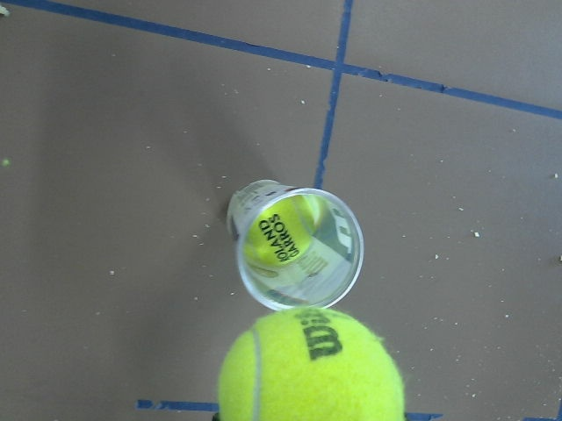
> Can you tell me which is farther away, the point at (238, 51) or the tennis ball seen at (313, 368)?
the point at (238, 51)
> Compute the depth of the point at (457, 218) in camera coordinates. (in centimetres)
about 49 centimeters
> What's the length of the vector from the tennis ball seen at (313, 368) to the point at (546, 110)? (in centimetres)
about 51 centimeters
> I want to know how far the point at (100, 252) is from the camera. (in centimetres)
about 43 centimeters
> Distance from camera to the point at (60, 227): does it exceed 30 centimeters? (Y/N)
Y
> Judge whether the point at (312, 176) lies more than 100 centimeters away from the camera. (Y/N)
N
